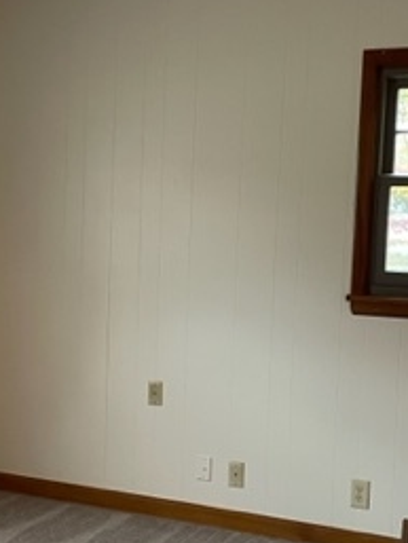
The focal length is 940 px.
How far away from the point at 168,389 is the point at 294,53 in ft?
5.08

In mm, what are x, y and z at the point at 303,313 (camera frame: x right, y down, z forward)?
(414, 179, 3930)

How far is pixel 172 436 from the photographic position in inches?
165

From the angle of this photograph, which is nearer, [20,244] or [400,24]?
[400,24]

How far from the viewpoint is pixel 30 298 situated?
4.45 m

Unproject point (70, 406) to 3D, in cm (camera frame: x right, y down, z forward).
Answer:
(-63, 64, 439)

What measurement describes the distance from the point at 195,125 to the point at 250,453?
1440 millimetres

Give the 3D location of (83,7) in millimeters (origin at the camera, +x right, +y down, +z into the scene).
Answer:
(-548, -1196, 4285)

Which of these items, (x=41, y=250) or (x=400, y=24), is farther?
(x=41, y=250)

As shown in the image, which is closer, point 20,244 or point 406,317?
point 406,317

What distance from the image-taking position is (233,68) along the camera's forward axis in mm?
4009

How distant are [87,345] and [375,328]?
1.35 metres

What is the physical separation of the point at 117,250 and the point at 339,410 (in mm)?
1228

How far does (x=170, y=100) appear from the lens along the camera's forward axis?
13.5 ft

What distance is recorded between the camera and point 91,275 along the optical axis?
4316mm

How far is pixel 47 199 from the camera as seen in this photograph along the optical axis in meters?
4.39

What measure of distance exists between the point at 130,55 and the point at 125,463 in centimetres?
185

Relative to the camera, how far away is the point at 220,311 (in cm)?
408

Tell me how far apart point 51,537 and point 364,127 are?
2.12m

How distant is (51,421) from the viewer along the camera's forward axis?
443cm

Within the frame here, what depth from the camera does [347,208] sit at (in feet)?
12.6
